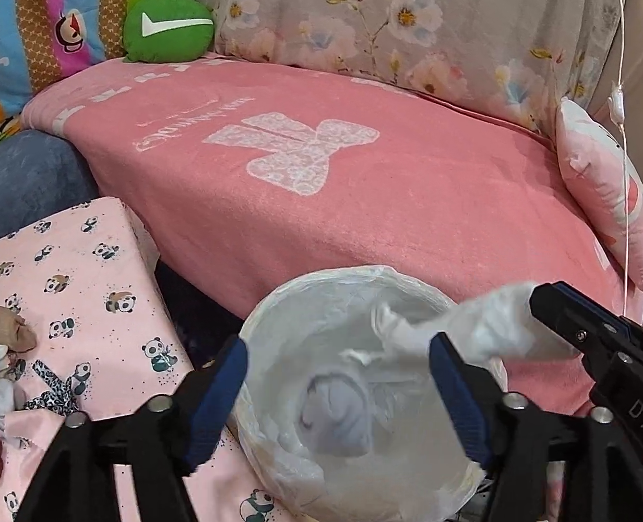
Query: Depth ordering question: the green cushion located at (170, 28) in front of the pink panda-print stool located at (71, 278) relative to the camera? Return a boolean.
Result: false
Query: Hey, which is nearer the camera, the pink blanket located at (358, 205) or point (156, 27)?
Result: pink blanket located at (358, 205)
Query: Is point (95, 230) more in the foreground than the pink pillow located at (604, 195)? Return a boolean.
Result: true
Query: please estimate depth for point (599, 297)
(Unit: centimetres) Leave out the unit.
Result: 32.2
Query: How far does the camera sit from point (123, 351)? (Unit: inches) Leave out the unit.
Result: 9.6
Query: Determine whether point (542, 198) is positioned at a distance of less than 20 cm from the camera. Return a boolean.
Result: false
